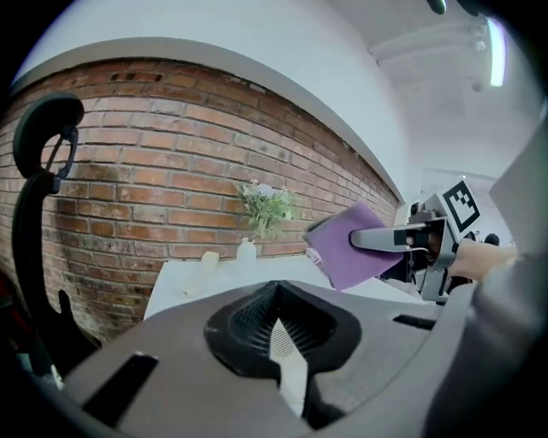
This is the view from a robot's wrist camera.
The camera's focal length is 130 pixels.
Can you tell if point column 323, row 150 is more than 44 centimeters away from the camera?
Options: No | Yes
Yes
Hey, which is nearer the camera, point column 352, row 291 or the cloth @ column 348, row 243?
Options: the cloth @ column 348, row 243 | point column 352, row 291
the cloth @ column 348, row 243
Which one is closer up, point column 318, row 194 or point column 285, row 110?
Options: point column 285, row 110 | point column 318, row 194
point column 285, row 110
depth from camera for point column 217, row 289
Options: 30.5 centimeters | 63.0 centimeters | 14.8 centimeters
30.5 centimeters
